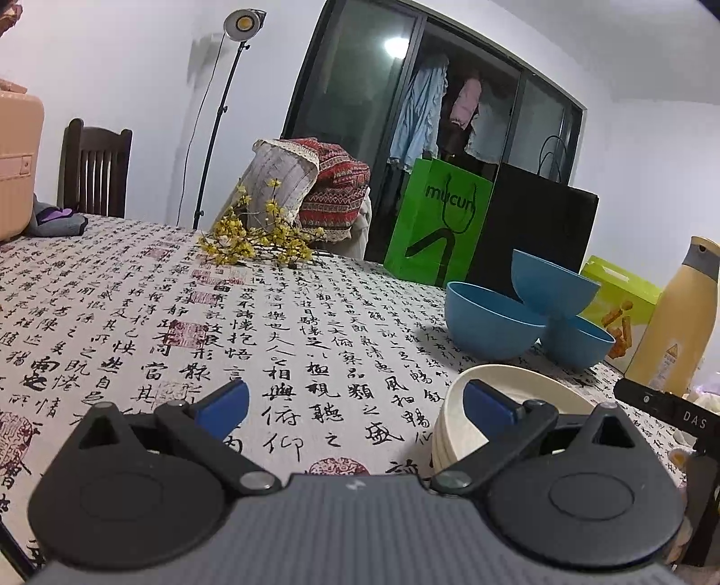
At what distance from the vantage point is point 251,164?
3.880 ft

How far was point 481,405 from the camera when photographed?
11.7 centimetres

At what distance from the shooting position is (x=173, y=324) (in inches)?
11.75

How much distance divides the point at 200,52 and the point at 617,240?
133.50 inches

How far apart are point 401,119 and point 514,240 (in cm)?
238.1

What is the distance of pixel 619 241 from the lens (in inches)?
88.46

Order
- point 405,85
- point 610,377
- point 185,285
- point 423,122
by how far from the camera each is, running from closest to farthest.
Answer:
point 185,285 → point 610,377 → point 405,85 → point 423,122

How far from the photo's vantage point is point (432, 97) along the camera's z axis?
249.1 cm

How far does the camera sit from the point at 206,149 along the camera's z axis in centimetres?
157.5

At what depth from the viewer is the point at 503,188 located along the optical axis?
712 millimetres

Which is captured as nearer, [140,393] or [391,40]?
[140,393]

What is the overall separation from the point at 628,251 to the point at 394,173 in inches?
85.99

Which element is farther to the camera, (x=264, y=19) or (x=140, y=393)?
(x=264, y=19)

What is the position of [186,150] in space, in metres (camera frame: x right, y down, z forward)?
(-0.941, -0.823, 1.555)

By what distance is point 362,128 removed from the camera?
2056 millimetres

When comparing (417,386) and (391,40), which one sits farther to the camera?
(391,40)

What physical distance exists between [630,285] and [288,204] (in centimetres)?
99.2

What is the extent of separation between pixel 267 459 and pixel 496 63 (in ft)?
10.022

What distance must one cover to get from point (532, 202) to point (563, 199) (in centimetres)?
7.9

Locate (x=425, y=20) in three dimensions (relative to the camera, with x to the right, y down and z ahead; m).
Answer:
(0.491, -2.003, 1.762)

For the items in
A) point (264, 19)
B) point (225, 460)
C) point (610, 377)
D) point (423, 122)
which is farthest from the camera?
point (423, 122)

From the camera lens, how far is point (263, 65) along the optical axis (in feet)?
5.088

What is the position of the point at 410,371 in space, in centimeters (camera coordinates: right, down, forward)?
(5.6, 7.6, 34.9)
